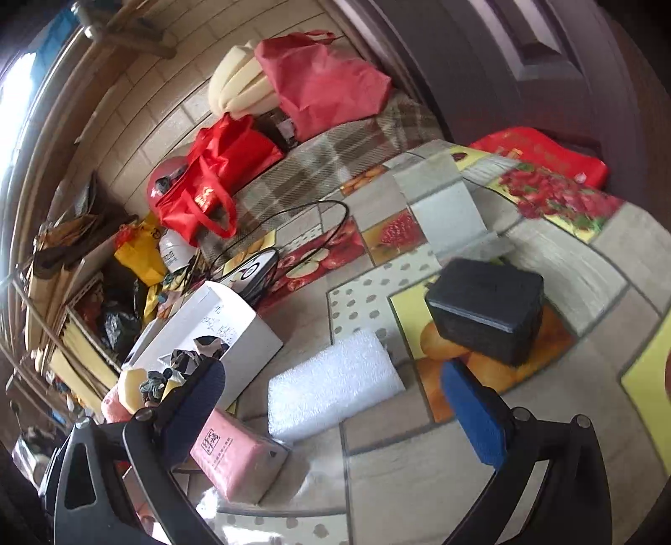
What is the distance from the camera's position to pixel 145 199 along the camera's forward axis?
89.9 cm

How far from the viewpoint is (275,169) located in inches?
23.12

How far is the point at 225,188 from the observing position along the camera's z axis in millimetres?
584

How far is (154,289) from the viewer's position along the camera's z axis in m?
0.85

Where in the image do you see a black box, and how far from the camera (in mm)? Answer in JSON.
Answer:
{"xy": [488, 308], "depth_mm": 112}

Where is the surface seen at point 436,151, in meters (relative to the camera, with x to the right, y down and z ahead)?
(0.182, -0.233, 0.385)

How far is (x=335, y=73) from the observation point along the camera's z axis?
44.0 cm

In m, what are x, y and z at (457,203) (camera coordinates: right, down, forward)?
(0.107, -0.070, 0.197)

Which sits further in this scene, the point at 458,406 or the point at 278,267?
the point at 278,267

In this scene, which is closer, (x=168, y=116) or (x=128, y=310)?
(x=168, y=116)

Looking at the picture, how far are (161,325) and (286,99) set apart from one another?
605mm

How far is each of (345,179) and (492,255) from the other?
1.622 ft

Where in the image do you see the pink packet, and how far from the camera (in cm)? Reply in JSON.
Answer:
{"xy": [237, 455], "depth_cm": 12.9}

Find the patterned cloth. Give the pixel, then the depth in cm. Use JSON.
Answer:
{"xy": [205, 350], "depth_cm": 20.5}

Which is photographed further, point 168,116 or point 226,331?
point 168,116

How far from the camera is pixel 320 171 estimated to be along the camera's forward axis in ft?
1.93

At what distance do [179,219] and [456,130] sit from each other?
77.5cm

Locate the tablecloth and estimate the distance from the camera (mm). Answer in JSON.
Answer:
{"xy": [419, 482], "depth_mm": 95}

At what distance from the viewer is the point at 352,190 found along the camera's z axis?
1.501 ft

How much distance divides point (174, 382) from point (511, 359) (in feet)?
0.94

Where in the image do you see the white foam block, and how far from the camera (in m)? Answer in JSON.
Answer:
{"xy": [336, 386], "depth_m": 0.149}

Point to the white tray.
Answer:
[235, 335]

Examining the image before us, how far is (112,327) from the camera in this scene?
80.1 centimetres
